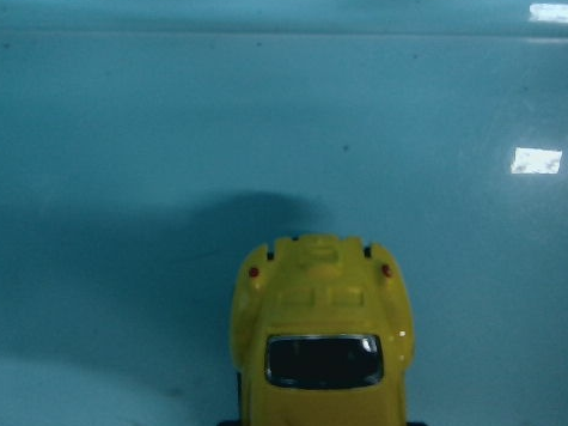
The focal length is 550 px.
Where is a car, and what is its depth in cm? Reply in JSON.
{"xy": [321, 358], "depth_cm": 11.5}
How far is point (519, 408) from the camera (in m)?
0.179
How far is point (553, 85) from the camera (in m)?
0.159
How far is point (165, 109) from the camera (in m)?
0.162
